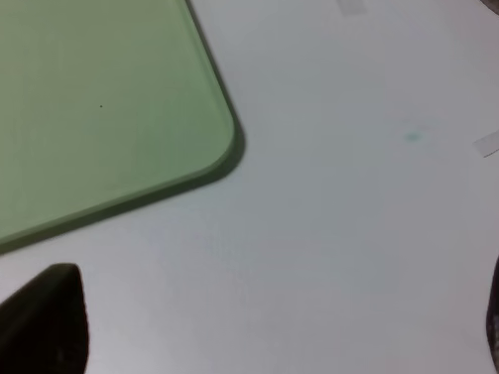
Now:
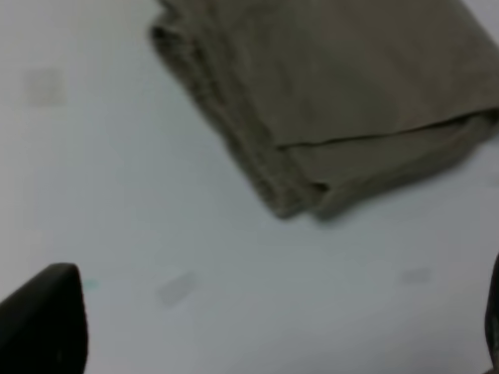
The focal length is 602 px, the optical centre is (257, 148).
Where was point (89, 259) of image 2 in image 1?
[404, 119]
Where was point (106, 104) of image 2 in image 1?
[402, 7]
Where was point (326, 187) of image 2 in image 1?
out of view
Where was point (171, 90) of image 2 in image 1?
out of view
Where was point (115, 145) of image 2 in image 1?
[414, 36]
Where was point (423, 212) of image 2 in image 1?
out of view
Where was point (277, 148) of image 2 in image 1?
out of view
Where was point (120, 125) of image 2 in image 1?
[416, 21]
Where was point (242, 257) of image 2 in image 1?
out of view
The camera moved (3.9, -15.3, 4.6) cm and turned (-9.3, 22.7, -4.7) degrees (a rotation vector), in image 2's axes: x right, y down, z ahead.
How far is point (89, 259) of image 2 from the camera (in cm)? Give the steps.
Match in image 1: (404, 119)
Lens distortion: small
With the camera's turn undone = (404, 119) rotated by (9.3, -22.7, 4.7) degrees = (168, 22)
Parallax in y = 22 - 259 = -237 px
Pixels from centre = 22 - 148 = -126 px
Depth = (focal length · move down - pixels from centre · move ahead) / parallax = (602 · (-15.3) - (-126) · 4.6) / (-237) = (-9210.6 - (-579.6)) / (-237) = -8631 / (-237) = 36.4 cm
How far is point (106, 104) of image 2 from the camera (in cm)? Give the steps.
Match in image 1: (402, 7)
Lens distortion: small
With the camera's turn undone = (402, 7) rotated by (9.3, -22.7, 4.7) degrees = (177, -95)
Parallax in y = -95 - 104 = -199 px
Pixels from centre = -95 - 148 = -243 px
Depth = (focal length · move down - pixels from centre · move ahead) / parallax = (602 · (-15.3) - (-243) · 4.6) / (-199) = (-9210.6 - (-1117.8)) / (-199) = -8092.8 / (-199) = 40.7 cm
